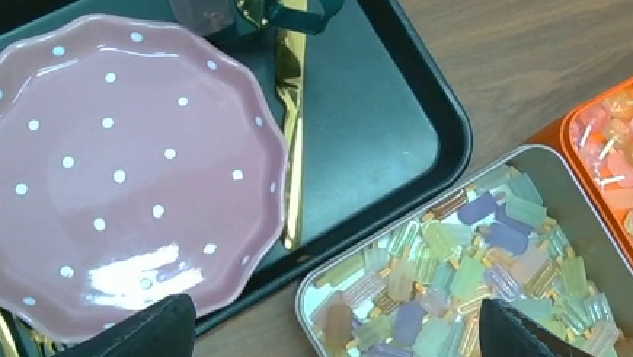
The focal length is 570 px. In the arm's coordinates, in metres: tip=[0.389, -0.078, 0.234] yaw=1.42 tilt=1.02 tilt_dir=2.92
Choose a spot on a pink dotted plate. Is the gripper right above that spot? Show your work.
Pink dotted plate: at (111, 168)
Spot straight below the gripper: (307, 313)
Gap right in the image ≈ -0.121 m
Gap up in the image ≈ 0.086 m
Image right, in the arm's axes = (cos(yaw), sin(yaw)) = (cos(1.42), sin(1.42)) = (0.150, 0.989)
Image up, in the arm's axes = (-sin(yaw), cos(yaw)) = (-0.989, 0.150)
Move = gap right × image right + gap up × image up = -0.121 × (0.150, 0.989) + 0.086 × (-0.989, 0.150) = (-0.103, -0.107) m
Target = tip + move = (0.389, -0.078) + (-0.103, -0.107) = (0.286, -0.185) m
Length of the move = √((-0.103)² + (-0.107)²) = 0.149 m
Lined up (within 0.02 m)? 0.149 ≥ 0.02, so no
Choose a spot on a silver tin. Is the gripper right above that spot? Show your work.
Silver tin: at (460, 284)
Spot straight below the gripper: (307, 313)
Gap right in the image ≈ 0.100 m
Gap up in the image ≈ 0.019 m
Image right, in the arm's axes = (cos(yaw), sin(yaw)) = (cos(1.42), sin(1.42)) = (0.150, 0.989)
Image up, in the arm's axes = (-sin(yaw), cos(yaw)) = (-0.989, 0.150)
Move = gap right × image right + gap up × image up = 0.100 × (0.150, 0.989) + 0.019 × (-0.989, 0.150) = (-0.004, 0.102) m
Target = tip + move = (0.389, -0.078) + (-0.004, 0.102) = (0.385, 0.024) m
Length of the move = √((-0.004)² + 0.102²) = 0.102 m
Lined up (within 0.02 m)? 0.102 ≥ 0.02, so no
